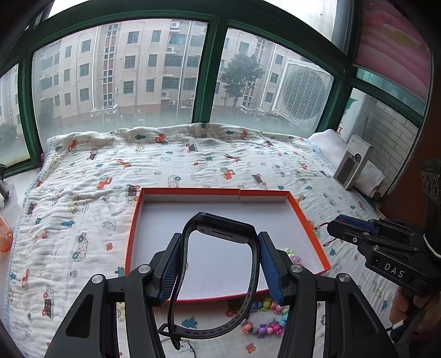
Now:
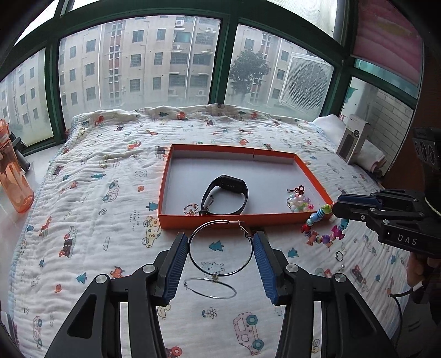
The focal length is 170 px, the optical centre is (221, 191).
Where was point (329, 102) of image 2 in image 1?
[328, 113]
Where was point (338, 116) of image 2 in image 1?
[336, 129]
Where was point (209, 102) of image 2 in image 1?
[193, 117]
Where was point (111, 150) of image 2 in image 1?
[81, 188]
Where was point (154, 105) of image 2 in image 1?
[131, 125]
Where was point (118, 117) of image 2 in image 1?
[92, 141]
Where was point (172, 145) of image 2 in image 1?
[143, 189]
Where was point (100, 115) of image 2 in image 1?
[74, 139]
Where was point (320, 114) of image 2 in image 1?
[317, 128]
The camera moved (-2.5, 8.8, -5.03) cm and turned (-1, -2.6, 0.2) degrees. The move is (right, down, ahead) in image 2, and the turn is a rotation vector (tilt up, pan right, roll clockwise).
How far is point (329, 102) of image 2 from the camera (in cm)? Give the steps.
Match in image 1: (328, 113)
Lens distortion: too large to triangulate
Estimated depth ≈ 66.6 cm
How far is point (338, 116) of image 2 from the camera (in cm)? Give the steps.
Match in image 1: (336, 129)
Lens distortion: too large to triangulate
Estimated depth ≈ 71.1 cm
